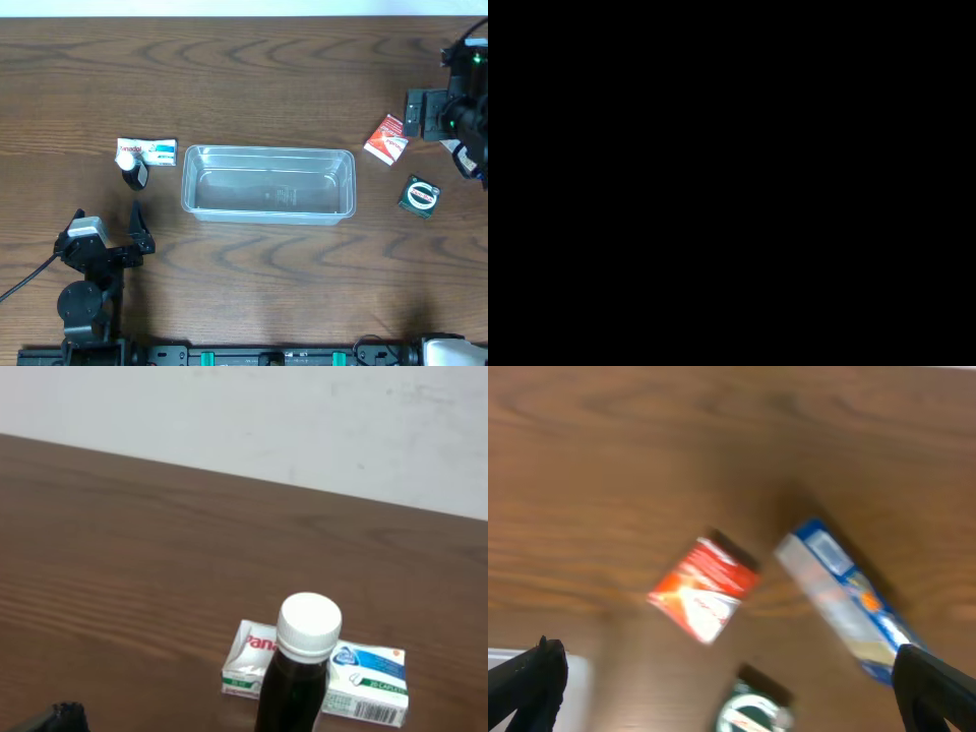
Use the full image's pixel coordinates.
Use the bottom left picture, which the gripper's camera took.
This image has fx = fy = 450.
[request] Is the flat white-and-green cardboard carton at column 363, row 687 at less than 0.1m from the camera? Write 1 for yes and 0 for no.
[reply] 0
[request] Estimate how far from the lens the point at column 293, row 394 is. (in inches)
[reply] Roughly 22.2in.
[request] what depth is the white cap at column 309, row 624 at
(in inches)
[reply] Roughly 8.0in.
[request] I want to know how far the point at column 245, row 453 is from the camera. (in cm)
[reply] Roughly 61.7cm.
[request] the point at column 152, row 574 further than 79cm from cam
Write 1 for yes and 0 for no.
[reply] 0
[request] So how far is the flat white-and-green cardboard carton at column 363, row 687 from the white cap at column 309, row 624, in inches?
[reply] Roughly 3.9in.
